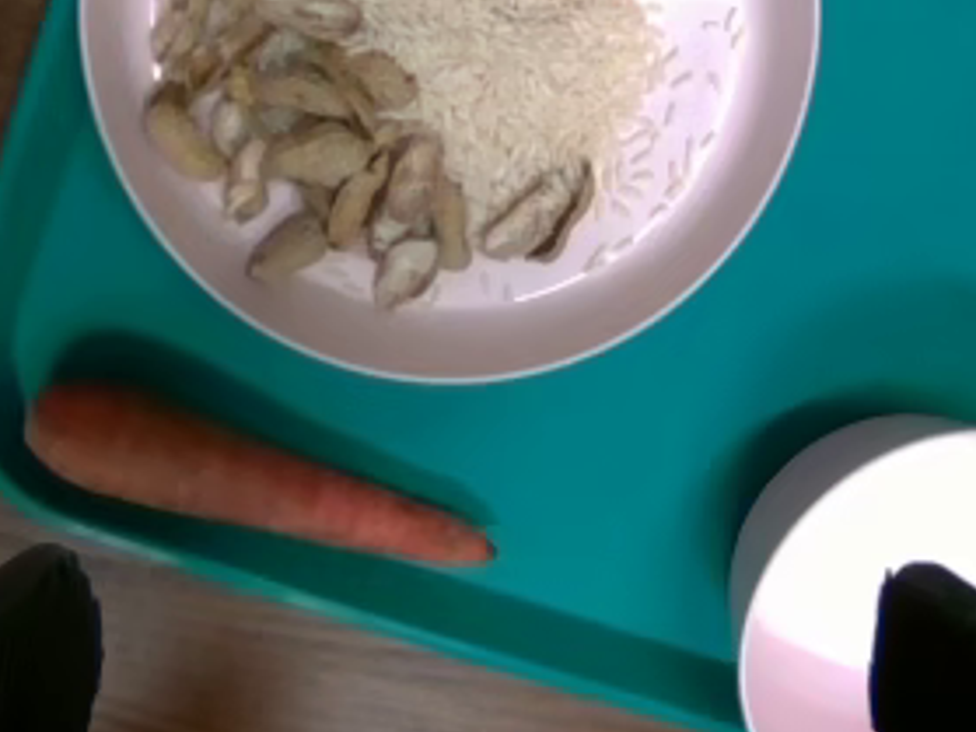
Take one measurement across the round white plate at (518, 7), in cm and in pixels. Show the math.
Physical size ~ 18.5 cm
Edges: (82, 7), (816, 7)
Size in the image = 816 - 82 = 734 px
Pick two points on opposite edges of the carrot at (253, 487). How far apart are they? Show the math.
Physical size ~ 12.5 cm
Edges: (32, 413), (480, 563)
Size in the image = sqrt((480 - 32)**2 + (563 - 413)**2) = 472 px
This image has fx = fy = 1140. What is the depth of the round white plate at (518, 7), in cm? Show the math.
Distance from the camera = focal length * physical size / size in the image = 1140 * 18.5 / 734 = 28.7 cm
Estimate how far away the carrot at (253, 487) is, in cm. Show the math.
Distance from the camera = focal length * physical size / size in the image = 1140 * 12.5 / 472 = 30.2 cm
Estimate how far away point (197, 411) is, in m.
0.313
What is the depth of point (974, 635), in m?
0.079
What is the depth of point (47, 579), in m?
0.086
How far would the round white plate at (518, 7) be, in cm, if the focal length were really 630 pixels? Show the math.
Distance from the camera = focal length * physical size / size in the image = 630 * 18.5 / 734 = 15.9 cm
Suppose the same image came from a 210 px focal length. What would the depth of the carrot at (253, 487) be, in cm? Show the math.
Distance from the camera = focal length * physical size / size in the image = 210 * 12.5 / 472 = 5.6 cm
